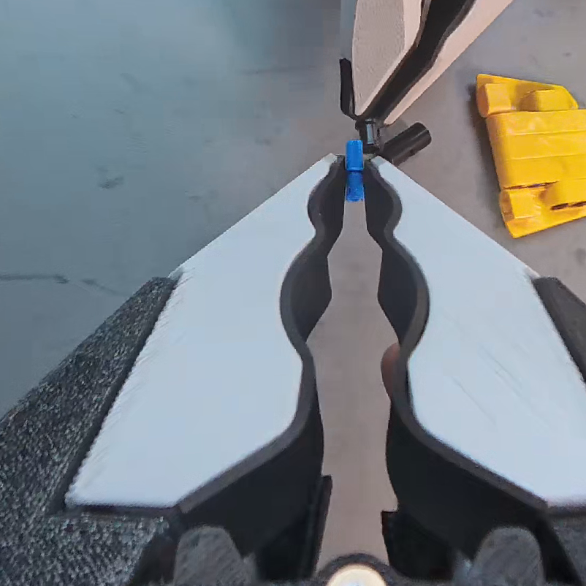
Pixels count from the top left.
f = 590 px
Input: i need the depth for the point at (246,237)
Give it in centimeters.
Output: Its depth is about 10.6 centimeters.
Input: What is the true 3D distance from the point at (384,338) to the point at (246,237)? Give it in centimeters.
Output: Roughly 7.4 centimeters in a straight line.
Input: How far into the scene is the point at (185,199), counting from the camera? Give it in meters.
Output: The point at (185,199) sits about 0.162 meters away.
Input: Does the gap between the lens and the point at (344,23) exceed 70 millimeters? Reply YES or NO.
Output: YES.
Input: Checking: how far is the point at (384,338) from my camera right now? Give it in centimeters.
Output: I'd say 16.7 centimeters.
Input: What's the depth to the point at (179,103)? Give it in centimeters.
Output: About 16.4 centimeters from the camera.
